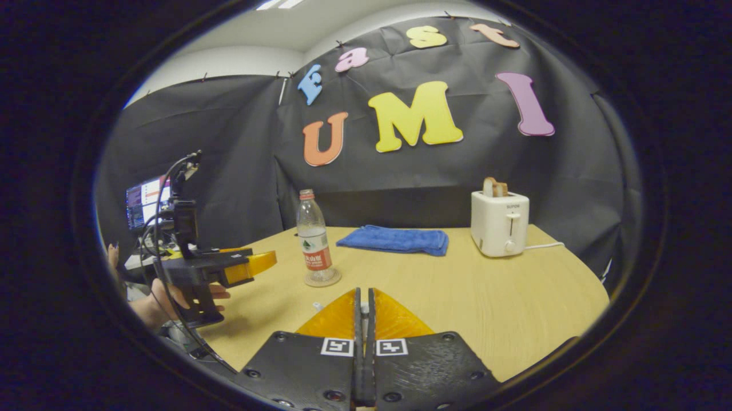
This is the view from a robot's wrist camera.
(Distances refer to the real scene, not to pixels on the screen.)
The spot at (434, 139) lies at a distance from the spot at (295, 143) of about 0.837 metres.
The distance between the lens and the spot at (400, 337) is 0.073 metres.
Comparing how far the spot at (363, 170) and the spot at (434, 139) are from the camera, the farther is the spot at (363, 170).
A straight line from the spot at (400, 337) to the spot at (505, 297) would be 0.281 metres long.
The distance between the lens and the spot at (446, 298) is 0.268 metres.
In this image, the depth of the spot at (278, 248) is roughly 0.622 metres.
Looking at the spot at (295, 143) and the spot at (505, 297), the one further back is the spot at (295, 143).
